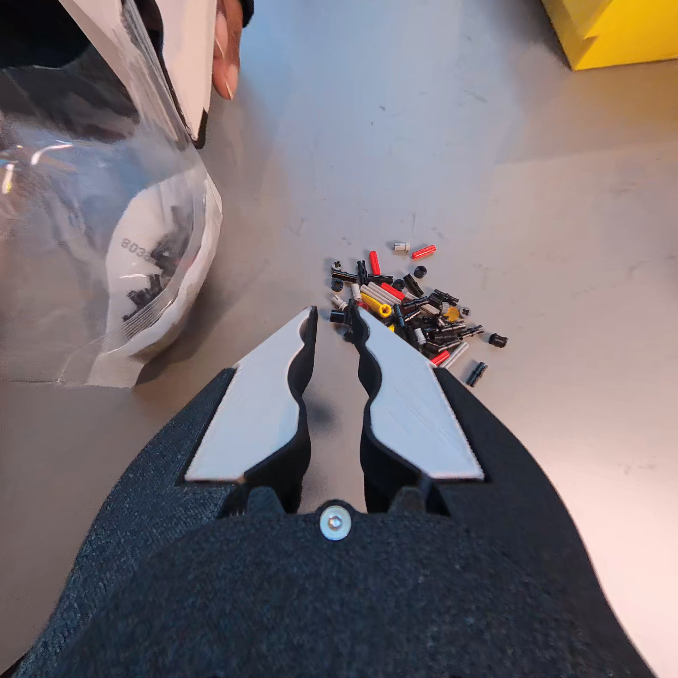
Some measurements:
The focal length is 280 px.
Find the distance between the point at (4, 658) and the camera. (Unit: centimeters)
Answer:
13.4 cm
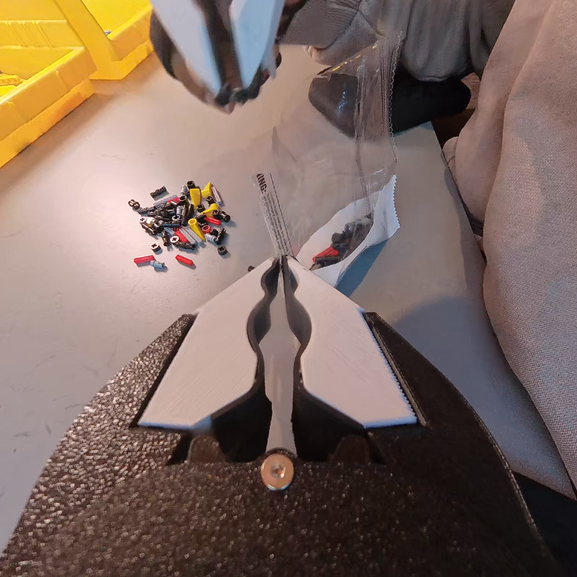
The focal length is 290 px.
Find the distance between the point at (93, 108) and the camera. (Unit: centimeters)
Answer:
39.6 cm
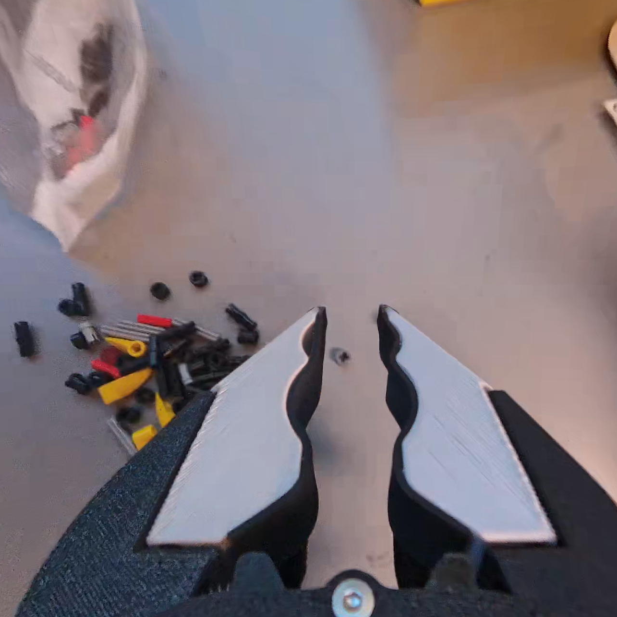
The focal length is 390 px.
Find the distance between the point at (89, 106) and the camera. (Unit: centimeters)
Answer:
19.8 cm
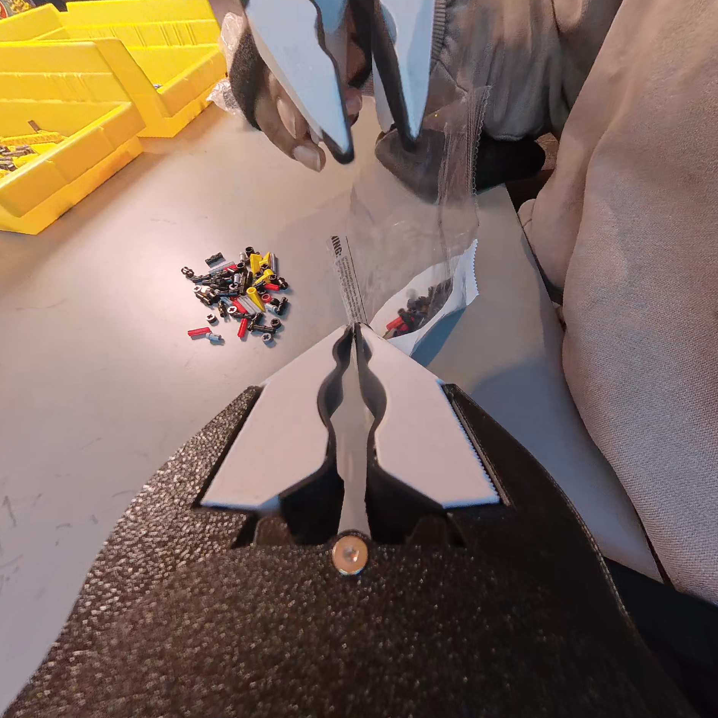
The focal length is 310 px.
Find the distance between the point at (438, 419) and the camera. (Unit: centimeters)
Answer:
8.5 cm
